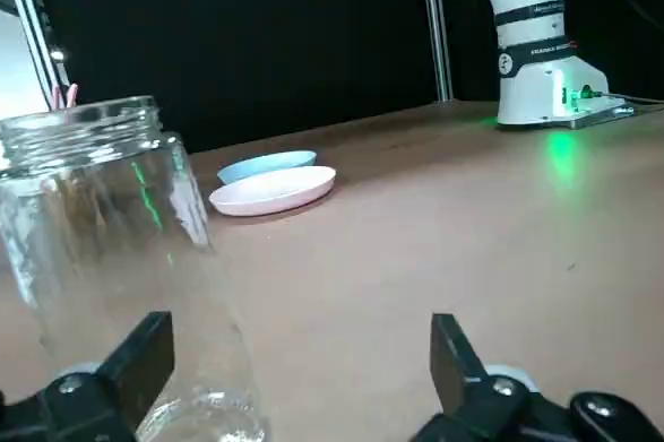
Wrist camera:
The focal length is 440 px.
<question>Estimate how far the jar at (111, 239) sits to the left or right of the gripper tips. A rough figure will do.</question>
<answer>0.07 m left</answer>
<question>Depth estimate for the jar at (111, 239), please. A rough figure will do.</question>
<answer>0.15 m</answer>
